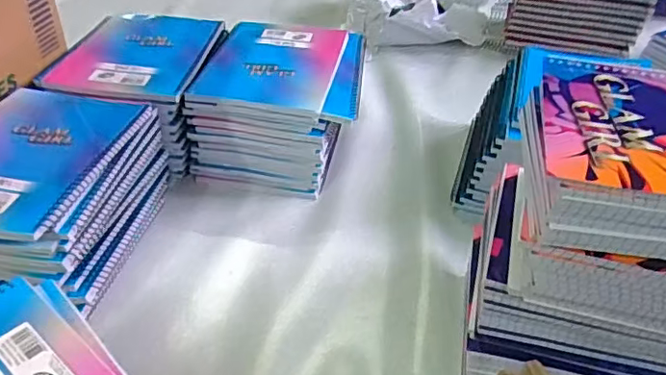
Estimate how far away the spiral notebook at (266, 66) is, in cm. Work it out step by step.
Opposite edges: (185, 105), (347, 33)
True size ≈ 21.1 cm
Size in pixels = √((347 − 185)² + (105 − 33)²) = 177 px
Focal length ≈ 550 px
Distance = focal length × true size / size in pixels = 550 × 21.1 / 177 = 65.6 cm
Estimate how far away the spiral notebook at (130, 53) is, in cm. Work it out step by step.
Opposite edges: (35, 84), (224, 26)
True size ≈ 23.7 cm
Size in pixels = √((224 − 35)² + (84 − 26)²) = 198 px
Distance = focal length × true size / size in pixels = 550 × 23.7 / 198 = 65.8 cm
